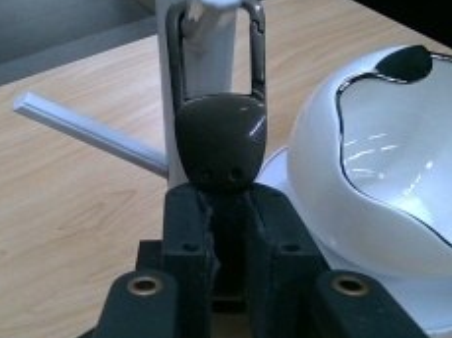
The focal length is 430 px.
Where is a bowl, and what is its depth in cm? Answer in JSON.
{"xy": [417, 160], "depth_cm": 27.9}
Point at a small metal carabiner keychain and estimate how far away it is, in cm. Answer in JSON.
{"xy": [221, 126], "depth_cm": 10.6}
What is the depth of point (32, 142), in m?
0.353
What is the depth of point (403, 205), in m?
0.284
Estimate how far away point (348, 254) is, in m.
0.235
